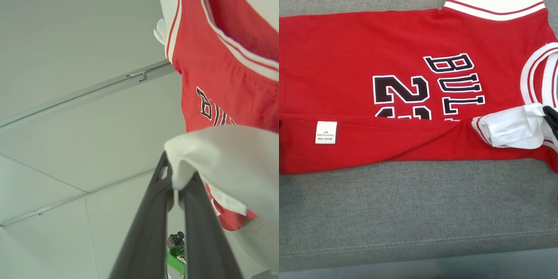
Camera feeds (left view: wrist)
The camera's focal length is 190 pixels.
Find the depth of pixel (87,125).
Roughly 92.0 cm.
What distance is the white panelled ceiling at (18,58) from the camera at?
The camera is 61.2 cm from the white panelled ceiling at (18,58).
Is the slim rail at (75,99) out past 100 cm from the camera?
no
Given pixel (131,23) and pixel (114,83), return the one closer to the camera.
Pixel (131,23) is nearer the lens.
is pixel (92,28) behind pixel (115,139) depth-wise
no
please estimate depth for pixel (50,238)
It's roughly 149.2 cm from the lens.
